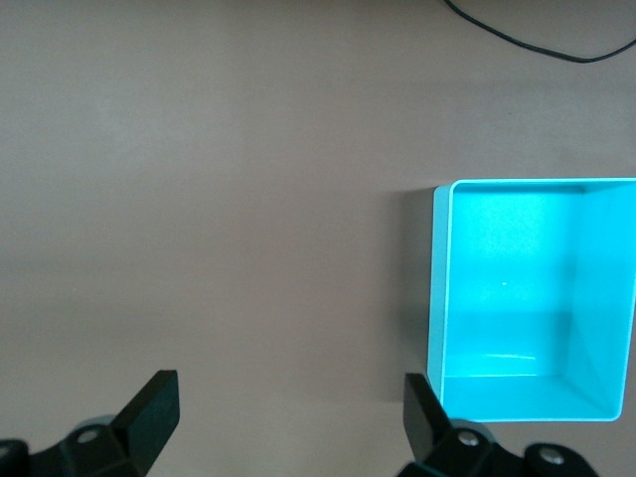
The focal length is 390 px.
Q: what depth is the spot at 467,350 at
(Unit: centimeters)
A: Approx. 60.4 centimeters
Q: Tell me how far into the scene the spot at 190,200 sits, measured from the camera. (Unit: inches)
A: Approx. 22.3 inches
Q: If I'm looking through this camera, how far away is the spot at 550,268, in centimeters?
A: Approx. 58.3 centimeters
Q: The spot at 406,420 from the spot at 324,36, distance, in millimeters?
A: Approx. 522 millimeters
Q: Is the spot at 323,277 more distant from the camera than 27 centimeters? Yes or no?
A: Yes
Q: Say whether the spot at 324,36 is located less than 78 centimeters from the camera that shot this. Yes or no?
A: Yes
